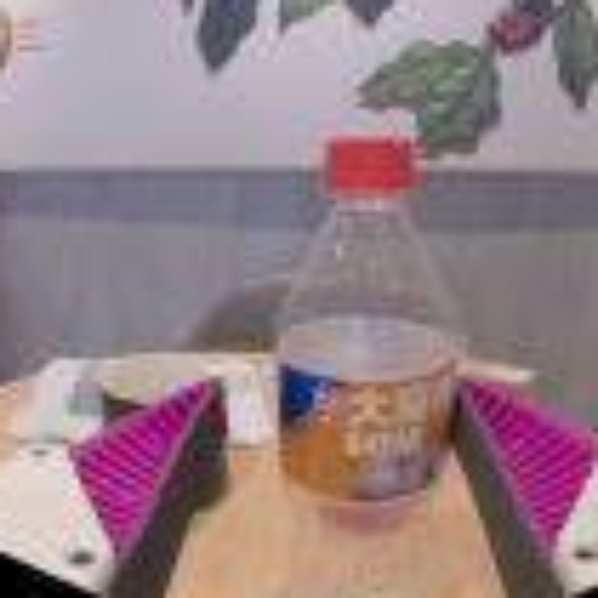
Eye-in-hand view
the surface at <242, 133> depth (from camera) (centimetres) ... 133
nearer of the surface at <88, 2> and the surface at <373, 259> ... surface at <373, 259>
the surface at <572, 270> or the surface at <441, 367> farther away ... surface at <572, 270>
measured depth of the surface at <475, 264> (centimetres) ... 133
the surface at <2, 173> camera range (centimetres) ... 162
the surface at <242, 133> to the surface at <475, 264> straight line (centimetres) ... 75
